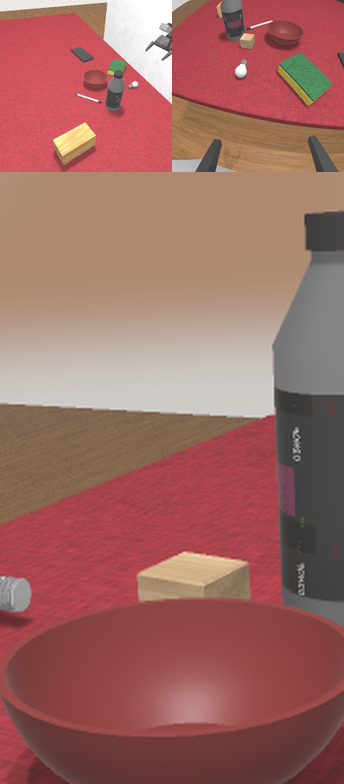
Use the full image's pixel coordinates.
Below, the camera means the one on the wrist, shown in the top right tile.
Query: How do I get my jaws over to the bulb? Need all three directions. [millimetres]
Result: 43 left / 21 up / 156 forward
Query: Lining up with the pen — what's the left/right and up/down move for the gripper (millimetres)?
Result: 7 left / 124 up
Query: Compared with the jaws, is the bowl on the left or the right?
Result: right
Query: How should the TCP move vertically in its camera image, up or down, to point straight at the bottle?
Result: up
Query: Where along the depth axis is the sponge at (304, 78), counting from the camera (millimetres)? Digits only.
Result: 213
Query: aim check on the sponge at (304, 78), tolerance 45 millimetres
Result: No
